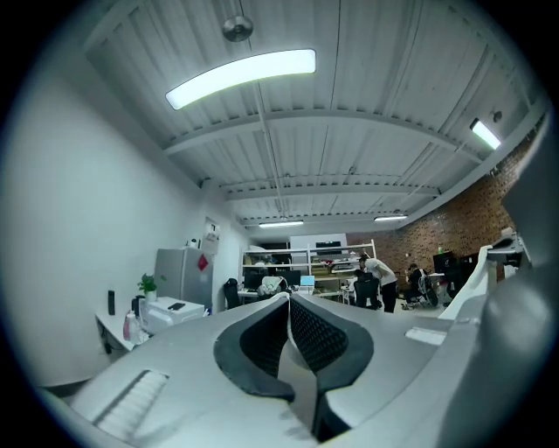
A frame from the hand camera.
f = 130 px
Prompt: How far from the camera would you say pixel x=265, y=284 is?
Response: 5.1 ft

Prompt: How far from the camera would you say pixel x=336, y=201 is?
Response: 9.9 ft

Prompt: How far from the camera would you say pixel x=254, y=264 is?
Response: 11.9 ft

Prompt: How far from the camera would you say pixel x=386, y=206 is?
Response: 10.4 ft

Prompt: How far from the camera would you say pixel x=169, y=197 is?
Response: 4.6 ft

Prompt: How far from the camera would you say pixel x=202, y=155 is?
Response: 5.4 ft

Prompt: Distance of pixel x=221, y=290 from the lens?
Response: 7.1 ft

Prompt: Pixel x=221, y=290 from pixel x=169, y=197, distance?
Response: 5.9 ft

